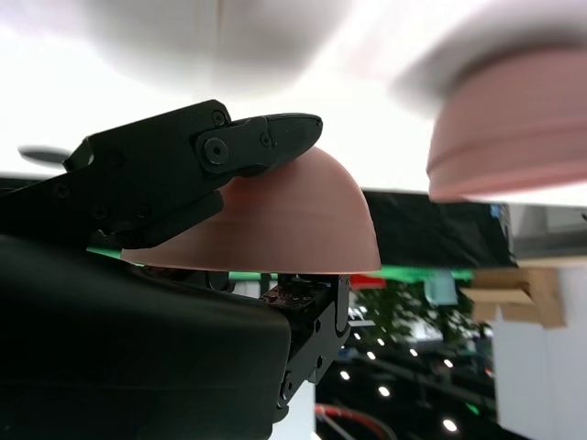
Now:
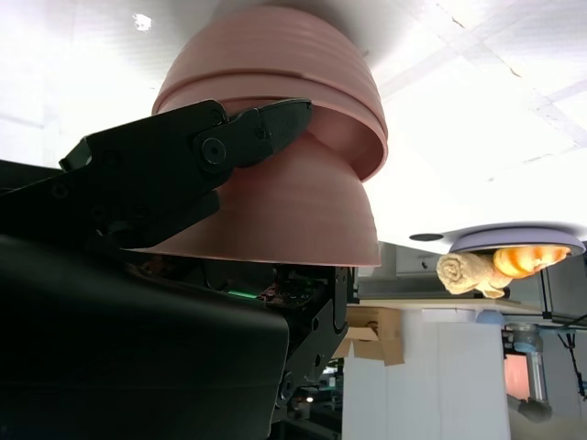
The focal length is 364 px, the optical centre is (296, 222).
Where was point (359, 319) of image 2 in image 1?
[506, 281]
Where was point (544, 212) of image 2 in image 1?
out of view
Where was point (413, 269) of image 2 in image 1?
[569, 223]
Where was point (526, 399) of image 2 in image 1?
out of view
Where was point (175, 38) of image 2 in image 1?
[413, 83]
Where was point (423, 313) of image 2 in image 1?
[586, 271]
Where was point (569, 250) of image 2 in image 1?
out of view
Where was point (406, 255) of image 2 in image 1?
[559, 208]
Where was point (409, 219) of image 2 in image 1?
out of view
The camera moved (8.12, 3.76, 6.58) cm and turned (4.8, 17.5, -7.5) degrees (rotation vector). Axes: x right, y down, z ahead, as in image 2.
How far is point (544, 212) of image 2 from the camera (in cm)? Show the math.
Same point in image 1: out of view, so can't triangulate
Depth by eye ≈ 45.7 cm
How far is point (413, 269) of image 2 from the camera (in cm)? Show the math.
Same point in image 1: (569, 223)
Lens distortion: small
With the camera's turn undone = (569, 223) rotated by (-4.8, -17.5, 7.5) degrees = (422, 275)
Disparity in x = 422 − 413 = 9 px, too small to triangulate
Depth by eye ≈ 180.7 cm
